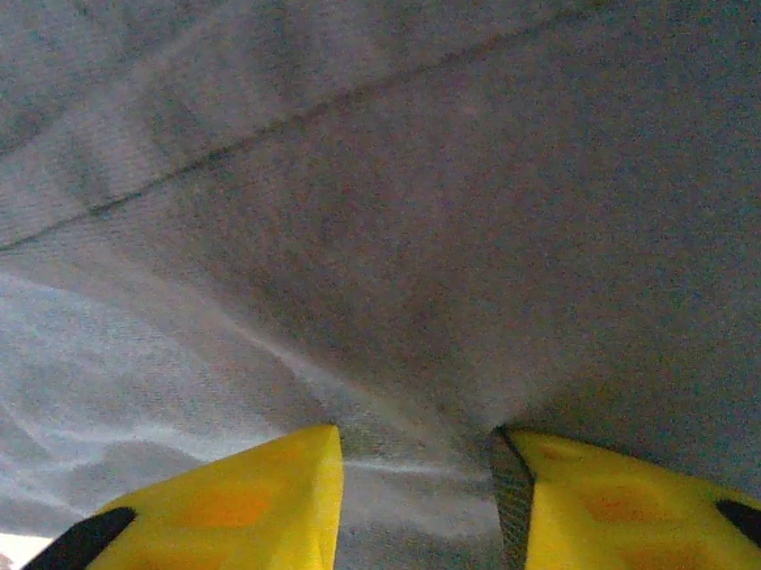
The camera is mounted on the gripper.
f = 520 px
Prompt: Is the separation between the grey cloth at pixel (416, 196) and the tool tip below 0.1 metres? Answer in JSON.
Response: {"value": true}

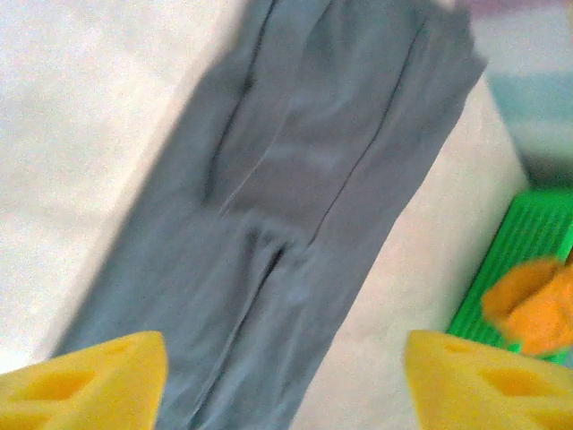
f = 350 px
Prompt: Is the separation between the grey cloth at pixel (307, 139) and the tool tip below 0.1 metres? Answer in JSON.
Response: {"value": false}

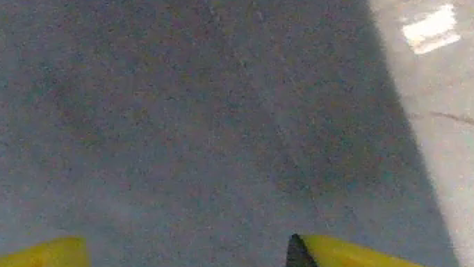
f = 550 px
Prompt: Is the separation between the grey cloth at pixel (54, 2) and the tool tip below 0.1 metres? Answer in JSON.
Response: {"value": true}

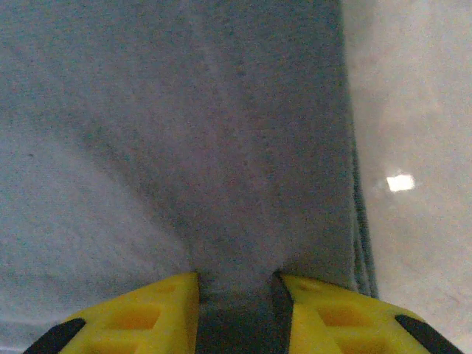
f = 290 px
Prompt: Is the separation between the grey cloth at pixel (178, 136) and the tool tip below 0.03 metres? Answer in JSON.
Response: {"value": false}

